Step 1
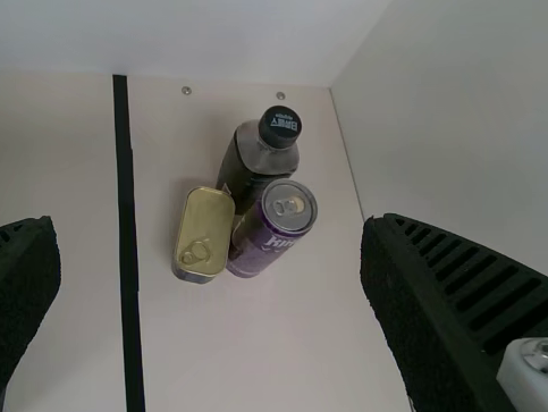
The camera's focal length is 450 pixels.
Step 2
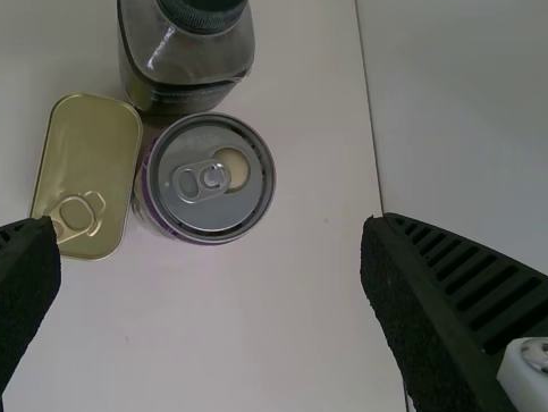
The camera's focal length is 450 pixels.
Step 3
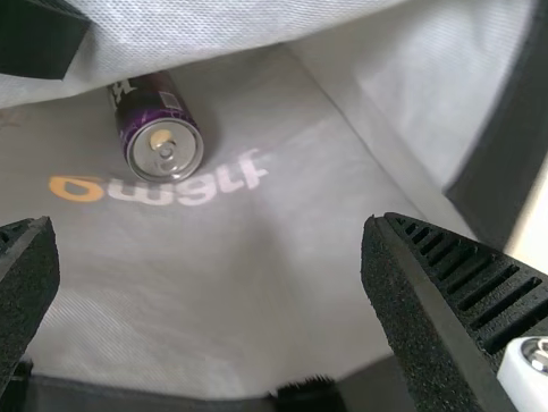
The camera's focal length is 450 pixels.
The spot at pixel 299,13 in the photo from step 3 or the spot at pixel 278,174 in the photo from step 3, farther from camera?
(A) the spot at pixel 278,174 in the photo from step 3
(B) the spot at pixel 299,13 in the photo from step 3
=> (A) the spot at pixel 278,174 in the photo from step 3
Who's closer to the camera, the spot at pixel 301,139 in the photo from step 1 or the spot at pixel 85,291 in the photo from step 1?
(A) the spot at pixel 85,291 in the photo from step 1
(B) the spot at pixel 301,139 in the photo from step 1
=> (A) the spot at pixel 85,291 in the photo from step 1
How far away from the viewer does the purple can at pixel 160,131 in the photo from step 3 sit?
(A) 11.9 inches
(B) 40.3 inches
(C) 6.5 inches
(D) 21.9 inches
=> (A) 11.9 inches
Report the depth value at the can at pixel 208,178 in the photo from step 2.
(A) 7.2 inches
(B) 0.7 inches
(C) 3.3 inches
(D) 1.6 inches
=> (A) 7.2 inches
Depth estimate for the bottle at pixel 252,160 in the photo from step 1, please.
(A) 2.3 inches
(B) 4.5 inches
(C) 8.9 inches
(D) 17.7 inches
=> (D) 17.7 inches
